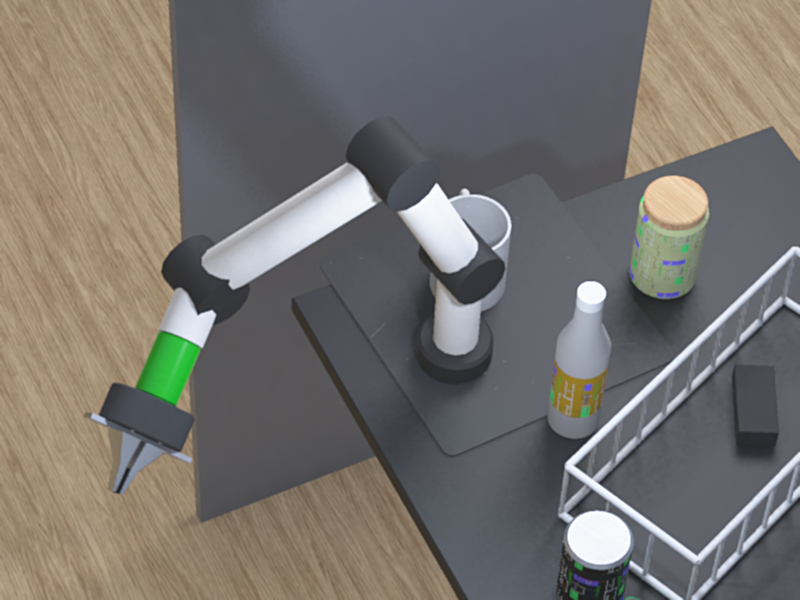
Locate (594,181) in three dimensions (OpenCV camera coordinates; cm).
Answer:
(28.2, -17.2, 375.4)

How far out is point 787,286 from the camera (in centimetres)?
306.1

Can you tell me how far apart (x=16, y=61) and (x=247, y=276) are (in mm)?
1889

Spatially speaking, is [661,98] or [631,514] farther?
[661,98]

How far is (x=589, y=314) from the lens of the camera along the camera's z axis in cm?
279.6

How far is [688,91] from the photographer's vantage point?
4545mm

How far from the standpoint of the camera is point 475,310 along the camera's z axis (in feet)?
9.60

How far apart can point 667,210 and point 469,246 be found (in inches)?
11.23

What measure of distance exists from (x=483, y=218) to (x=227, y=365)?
0.74 metres

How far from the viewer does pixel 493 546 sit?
2.86 meters

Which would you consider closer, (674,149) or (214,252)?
(214,252)

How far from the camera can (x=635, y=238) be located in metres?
3.05

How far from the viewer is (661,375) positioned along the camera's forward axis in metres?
2.89

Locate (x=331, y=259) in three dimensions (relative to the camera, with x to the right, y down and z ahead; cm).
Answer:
(-8.2, -4.9, 310.3)

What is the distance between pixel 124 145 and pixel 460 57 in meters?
1.17

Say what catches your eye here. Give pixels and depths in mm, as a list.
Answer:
- bottle (580,367): 2847 mm
- jar (669,237): 2989 mm

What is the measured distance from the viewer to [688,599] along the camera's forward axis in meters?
2.80

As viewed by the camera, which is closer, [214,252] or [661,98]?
[214,252]
